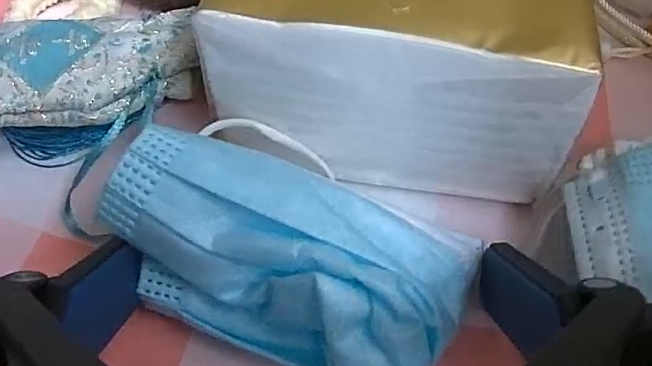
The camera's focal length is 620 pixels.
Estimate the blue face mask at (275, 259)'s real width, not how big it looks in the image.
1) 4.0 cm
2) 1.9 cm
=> 1
